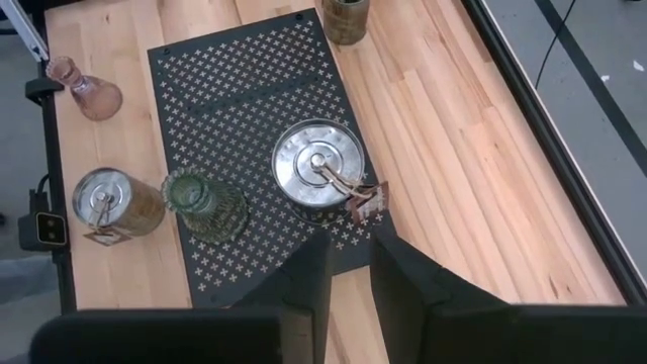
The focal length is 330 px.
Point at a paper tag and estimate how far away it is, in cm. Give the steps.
Position in the image: (365, 207)
Edge pixels: (351, 212), (388, 193)
Apparent size = √((388 - 351)² + (212 - 193)²) = 42 px
Real size ≈ 3.6 cm
Depth = focal length · real size / apparent size = 330 · 3.6 / 42 = 28.3 cm
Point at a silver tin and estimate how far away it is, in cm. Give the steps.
Position in the image: (317, 140)
Edge pixels: (292, 200), (342, 125)
Apparent size = √((342 - 292)² + (200 - 125)²) = 90 px
Real size ≈ 7.5 cm
Depth = focal length · real size / apparent size = 330 · 7.5 / 90 = 27.5 cm
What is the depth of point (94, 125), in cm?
52.8
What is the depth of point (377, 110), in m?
0.528
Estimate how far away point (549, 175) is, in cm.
49.3
